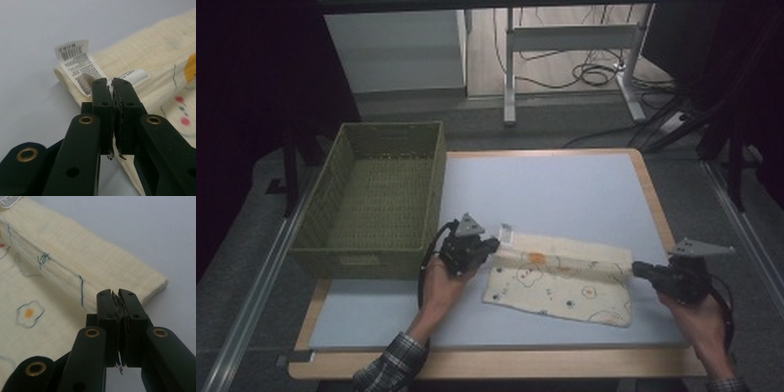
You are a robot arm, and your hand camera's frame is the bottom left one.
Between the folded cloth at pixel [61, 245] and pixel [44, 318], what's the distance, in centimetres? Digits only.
9.8
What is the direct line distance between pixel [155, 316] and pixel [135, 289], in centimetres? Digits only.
3.1
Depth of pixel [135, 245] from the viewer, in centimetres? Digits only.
20.9
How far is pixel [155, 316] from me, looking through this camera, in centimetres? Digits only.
15.8
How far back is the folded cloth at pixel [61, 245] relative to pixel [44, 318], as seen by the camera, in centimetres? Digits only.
5.0
